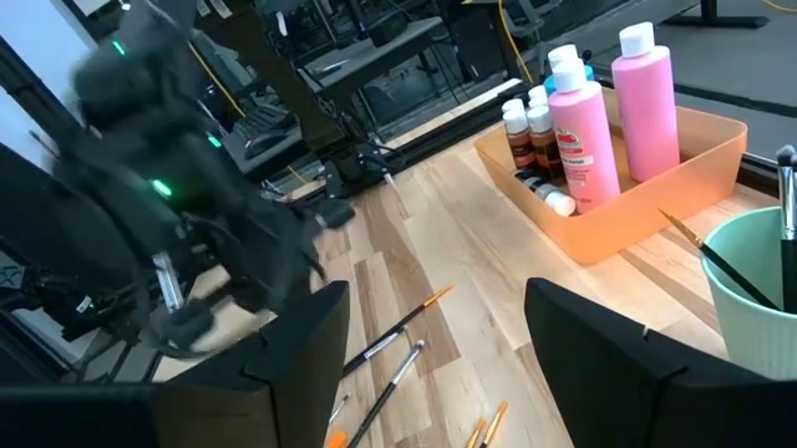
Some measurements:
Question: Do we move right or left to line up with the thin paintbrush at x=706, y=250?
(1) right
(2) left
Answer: (1) right

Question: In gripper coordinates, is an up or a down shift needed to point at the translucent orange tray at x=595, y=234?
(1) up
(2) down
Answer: (2) down

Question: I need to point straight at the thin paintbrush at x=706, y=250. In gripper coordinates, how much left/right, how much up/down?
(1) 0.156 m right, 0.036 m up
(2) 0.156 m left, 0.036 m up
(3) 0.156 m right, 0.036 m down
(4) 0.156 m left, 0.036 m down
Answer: (3) 0.156 m right, 0.036 m down

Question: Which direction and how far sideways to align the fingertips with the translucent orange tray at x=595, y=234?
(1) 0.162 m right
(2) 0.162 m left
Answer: (1) 0.162 m right

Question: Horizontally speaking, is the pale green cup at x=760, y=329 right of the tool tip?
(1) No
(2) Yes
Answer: (2) Yes

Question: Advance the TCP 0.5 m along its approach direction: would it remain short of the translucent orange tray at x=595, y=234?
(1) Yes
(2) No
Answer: (2) No

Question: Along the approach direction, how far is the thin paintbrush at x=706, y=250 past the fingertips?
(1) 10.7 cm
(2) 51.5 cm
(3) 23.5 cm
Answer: (1) 10.7 cm

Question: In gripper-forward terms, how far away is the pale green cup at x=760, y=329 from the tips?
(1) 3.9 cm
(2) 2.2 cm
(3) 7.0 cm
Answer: (3) 7.0 cm

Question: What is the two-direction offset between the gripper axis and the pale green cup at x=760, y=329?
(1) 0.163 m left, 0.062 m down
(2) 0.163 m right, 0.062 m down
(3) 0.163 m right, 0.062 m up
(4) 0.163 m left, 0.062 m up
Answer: (2) 0.163 m right, 0.062 m down

